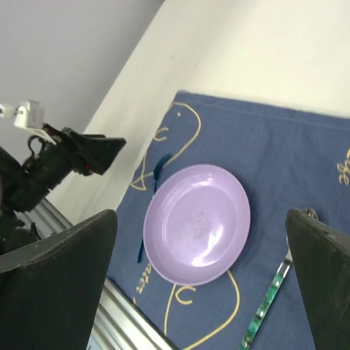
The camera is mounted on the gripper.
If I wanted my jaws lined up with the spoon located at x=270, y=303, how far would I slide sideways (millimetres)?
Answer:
Estimate: 87 mm to the right.
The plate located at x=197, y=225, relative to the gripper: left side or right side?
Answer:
Confirmed: left.
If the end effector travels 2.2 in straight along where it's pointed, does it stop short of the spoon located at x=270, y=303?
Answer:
Nope
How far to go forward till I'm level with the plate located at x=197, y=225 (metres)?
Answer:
About 0.168 m along the axis.
